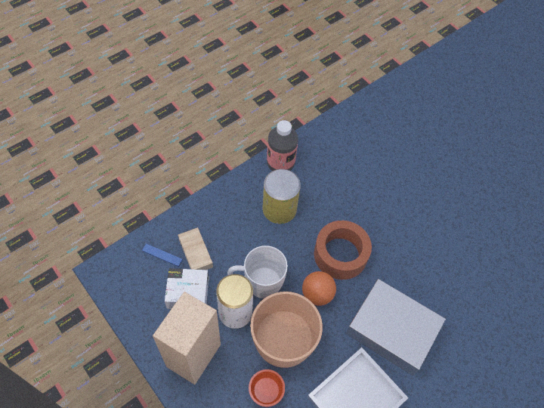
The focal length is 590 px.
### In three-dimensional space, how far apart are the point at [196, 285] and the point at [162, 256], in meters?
0.11

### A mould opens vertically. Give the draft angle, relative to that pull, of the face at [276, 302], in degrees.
7

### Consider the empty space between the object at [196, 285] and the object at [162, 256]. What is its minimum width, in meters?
0.02

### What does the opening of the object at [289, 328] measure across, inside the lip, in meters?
0.12

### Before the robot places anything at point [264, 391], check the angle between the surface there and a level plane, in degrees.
0

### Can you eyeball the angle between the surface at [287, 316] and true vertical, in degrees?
89

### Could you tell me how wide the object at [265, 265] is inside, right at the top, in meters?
0.08

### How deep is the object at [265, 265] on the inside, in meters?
0.09

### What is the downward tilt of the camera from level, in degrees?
60

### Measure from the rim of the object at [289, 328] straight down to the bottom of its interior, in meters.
0.07

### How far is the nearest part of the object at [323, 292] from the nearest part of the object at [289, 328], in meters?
0.02

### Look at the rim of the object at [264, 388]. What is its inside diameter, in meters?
0.06

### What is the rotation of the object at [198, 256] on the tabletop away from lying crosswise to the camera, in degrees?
67

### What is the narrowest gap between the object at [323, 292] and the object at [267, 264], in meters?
0.04

